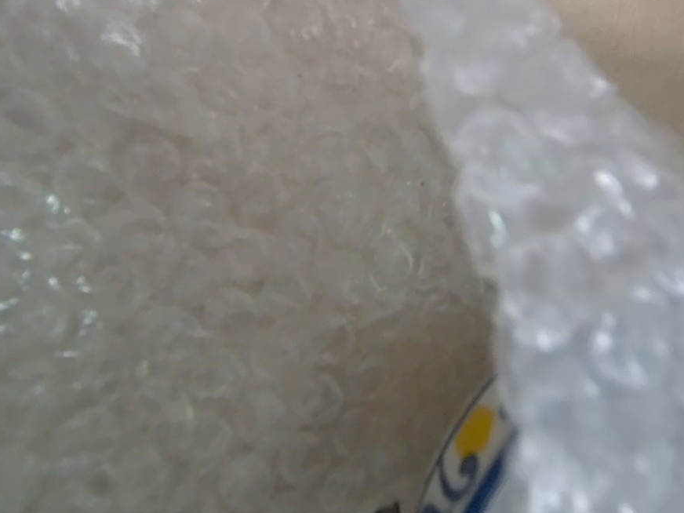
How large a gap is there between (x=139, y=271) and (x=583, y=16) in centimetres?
10.7

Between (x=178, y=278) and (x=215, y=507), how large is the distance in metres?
0.04

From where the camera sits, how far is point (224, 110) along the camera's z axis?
99 millimetres

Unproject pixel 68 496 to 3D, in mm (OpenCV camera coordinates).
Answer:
(-46, 39, 107)

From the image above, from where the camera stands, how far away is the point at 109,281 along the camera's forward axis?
101 mm

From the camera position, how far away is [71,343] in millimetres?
102

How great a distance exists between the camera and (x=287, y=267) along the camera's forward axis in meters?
0.11

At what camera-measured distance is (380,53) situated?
102 mm

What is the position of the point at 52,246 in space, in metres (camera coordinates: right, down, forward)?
(-0.047, -0.002, 0.098)

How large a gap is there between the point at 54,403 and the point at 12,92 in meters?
0.05

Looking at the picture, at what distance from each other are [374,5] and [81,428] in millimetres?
90

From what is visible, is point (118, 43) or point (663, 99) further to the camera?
point (663, 99)

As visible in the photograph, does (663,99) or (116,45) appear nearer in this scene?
(116,45)

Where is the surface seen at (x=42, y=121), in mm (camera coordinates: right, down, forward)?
(-48, -21, 94)

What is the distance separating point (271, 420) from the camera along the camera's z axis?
0.366 ft

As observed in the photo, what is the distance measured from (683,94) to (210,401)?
130 mm

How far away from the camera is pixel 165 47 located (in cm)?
9.5

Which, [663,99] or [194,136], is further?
[663,99]

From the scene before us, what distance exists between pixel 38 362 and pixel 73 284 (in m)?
0.01

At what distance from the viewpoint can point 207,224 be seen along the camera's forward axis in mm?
102

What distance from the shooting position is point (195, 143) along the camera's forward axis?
3.90 inches
